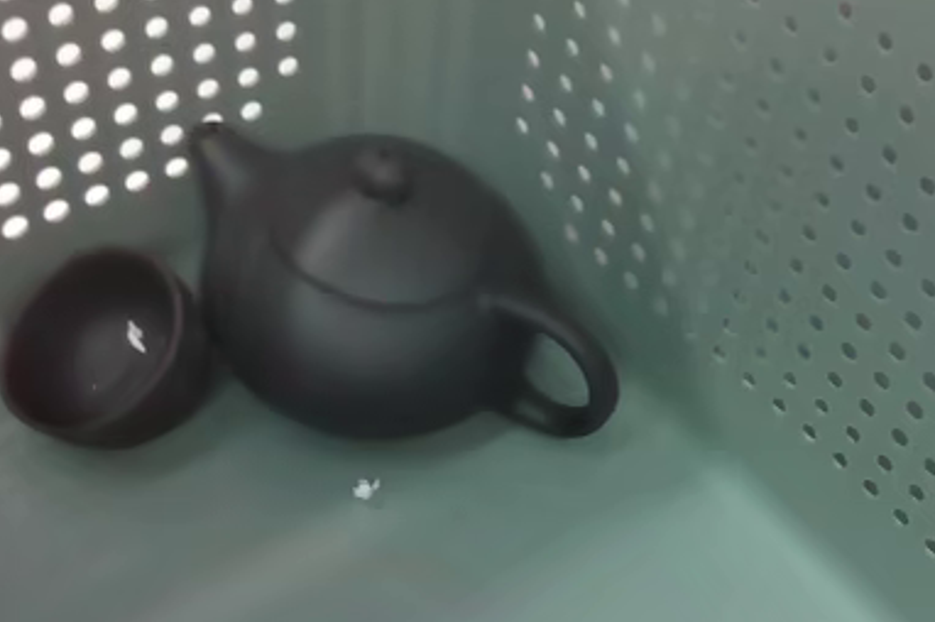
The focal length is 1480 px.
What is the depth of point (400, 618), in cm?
35.7
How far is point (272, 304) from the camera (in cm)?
35.8
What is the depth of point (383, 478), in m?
0.380
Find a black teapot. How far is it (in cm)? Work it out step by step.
Pixel: (375, 299)
Edge pixels: (403, 140), (403, 434)
Apparent size = 434 − 140 = 294 px
Actual size ≈ 7.5 cm
Distance = focal length × actual size / apparent size = 1480 × 7.5 / 294 = 37.8 cm
